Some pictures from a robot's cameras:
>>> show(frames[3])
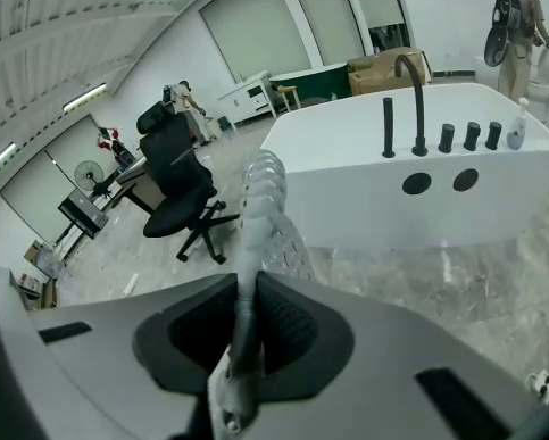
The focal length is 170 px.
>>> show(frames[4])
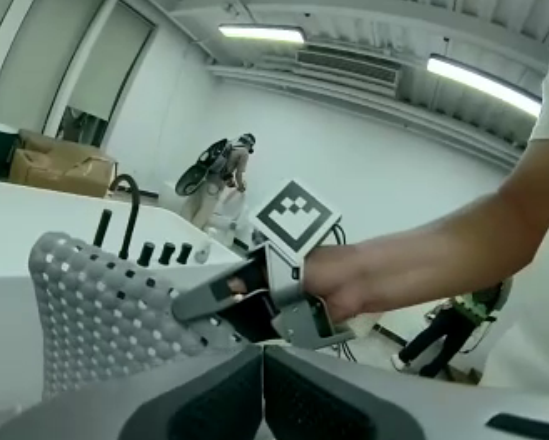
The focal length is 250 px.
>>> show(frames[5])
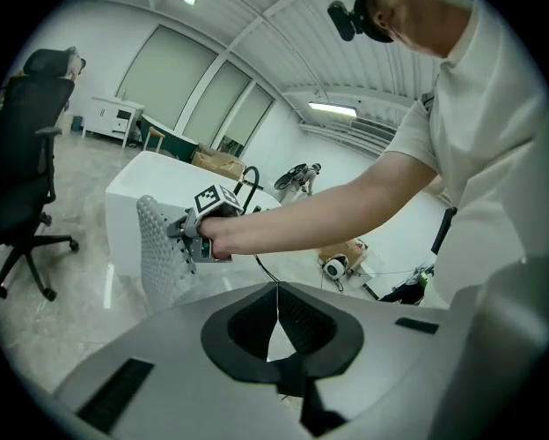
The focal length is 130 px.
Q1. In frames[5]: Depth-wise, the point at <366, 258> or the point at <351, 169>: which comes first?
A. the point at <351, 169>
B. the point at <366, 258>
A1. B. the point at <366, 258>

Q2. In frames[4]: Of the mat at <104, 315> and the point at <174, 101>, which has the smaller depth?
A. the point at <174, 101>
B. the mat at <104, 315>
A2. B. the mat at <104, 315>

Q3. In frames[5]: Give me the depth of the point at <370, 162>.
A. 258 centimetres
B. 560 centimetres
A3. A. 258 centimetres

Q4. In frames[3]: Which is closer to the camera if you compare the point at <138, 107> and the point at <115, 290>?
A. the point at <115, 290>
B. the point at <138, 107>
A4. A. the point at <115, 290>

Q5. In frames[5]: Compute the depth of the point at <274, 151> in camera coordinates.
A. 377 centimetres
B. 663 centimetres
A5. A. 377 centimetres

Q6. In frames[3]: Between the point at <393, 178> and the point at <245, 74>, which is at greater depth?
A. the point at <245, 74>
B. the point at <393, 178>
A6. A. the point at <245, 74>

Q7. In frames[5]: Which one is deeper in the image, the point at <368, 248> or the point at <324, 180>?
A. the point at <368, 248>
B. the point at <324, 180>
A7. B. the point at <324, 180>

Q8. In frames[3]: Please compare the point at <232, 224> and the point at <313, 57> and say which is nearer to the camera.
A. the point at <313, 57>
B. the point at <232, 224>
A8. B. the point at <232, 224>

